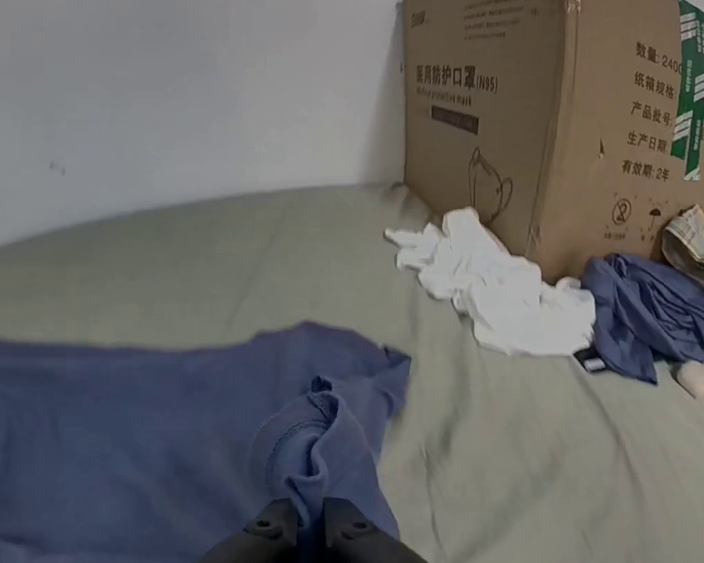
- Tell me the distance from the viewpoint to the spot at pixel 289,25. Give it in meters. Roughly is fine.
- The spot at pixel 289,25 sits about 0.82 meters away.
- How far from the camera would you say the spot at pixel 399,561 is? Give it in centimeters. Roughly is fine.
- 7 centimeters.
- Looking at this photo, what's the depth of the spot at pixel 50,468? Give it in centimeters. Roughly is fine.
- 25 centimeters.
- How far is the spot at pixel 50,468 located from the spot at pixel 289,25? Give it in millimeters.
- It's about 974 millimeters.
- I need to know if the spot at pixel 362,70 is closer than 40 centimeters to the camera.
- no
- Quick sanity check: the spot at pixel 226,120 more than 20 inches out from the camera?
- yes
